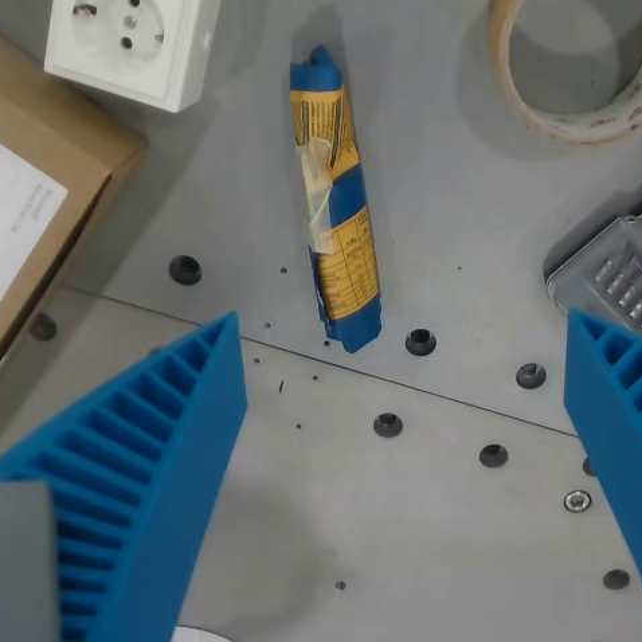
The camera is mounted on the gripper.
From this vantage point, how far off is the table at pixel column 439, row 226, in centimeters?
Approximately 44.6 cm
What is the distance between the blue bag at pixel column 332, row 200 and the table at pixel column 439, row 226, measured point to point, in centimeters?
Approximately 6.9 cm
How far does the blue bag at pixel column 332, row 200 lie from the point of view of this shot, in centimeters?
Approximately 40.6 cm
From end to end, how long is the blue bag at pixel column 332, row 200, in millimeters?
Approximately 155 mm
